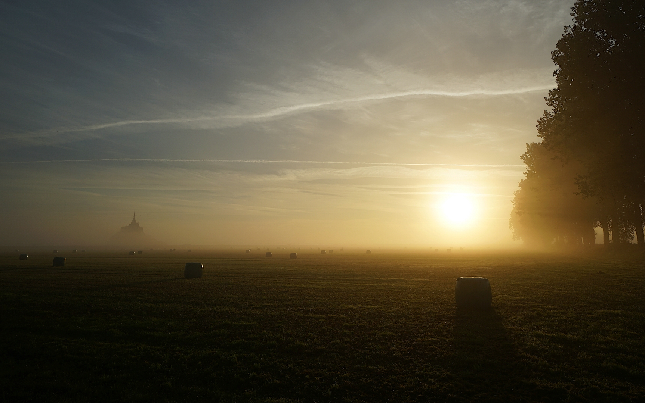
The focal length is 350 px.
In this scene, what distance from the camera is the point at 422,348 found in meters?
12.1

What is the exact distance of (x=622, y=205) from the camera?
47.0m

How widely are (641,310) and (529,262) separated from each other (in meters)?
34.6

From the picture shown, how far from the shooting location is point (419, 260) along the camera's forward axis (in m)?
60.7

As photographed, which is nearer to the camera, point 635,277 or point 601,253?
point 635,277

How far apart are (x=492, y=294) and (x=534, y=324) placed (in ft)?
22.6

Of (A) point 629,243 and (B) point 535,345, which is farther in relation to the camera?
(A) point 629,243

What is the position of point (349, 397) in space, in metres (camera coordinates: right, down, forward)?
(0.69, 4.94, 8.74)

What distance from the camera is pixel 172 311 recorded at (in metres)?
18.2

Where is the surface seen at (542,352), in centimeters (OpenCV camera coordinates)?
(718, 493, 1135)

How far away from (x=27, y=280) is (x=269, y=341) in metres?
31.2

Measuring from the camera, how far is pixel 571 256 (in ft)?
196

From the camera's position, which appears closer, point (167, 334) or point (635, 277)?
point (167, 334)

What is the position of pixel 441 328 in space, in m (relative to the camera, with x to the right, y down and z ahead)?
(4.89, 5.26, 14.34)

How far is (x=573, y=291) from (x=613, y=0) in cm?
2269

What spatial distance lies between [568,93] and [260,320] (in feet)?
104

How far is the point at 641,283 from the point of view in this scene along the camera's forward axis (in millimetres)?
23453

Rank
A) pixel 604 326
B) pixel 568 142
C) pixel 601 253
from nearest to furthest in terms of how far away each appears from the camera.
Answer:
1. pixel 604 326
2. pixel 568 142
3. pixel 601 253

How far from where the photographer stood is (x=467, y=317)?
53.1 feet

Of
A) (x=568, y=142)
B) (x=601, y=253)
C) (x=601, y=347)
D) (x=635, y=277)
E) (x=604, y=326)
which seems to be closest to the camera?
(x=601, y=347)

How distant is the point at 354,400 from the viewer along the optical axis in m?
8.59

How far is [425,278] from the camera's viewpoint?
31.8 metres
